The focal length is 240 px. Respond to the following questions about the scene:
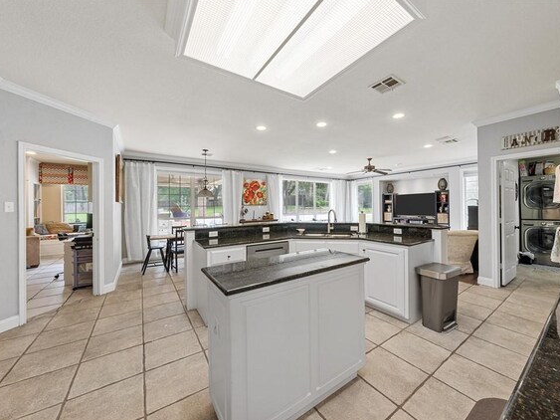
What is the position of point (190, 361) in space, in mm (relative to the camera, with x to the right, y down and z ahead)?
(-730, 1257, 2036)

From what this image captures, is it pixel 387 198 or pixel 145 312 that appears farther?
pixel 387 198

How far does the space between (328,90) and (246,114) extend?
1.23 meters

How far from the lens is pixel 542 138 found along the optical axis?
292 centimetres

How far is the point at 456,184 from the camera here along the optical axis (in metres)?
6.63

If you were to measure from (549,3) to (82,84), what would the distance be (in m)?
3.95

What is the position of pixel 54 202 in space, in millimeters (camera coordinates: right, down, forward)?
(-6582, -223, 7464)

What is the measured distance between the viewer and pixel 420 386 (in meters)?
1.62

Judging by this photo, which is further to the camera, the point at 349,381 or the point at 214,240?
the point at 214,240

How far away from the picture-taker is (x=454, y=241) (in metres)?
3.93

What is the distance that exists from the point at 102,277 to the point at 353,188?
8354mm

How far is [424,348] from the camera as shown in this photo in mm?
2031

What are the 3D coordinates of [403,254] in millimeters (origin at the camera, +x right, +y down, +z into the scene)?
(1291, 459, 2400)

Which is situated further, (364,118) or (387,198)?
(387,198)

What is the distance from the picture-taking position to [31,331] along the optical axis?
2635 millimetres

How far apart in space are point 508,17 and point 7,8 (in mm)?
3311

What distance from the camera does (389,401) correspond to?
151 cm

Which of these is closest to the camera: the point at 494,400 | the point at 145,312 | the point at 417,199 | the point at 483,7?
the point at 494,400

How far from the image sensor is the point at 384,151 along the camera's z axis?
18.0 ft

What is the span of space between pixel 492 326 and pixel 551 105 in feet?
9.36

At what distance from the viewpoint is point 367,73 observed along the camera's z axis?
221 centimetres

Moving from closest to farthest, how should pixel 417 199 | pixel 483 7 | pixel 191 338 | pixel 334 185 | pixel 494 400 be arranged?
pixel 494 400, pixel 483 7, pixel 191 338, pixel 417 199, pixel 334 185

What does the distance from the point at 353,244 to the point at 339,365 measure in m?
1.58
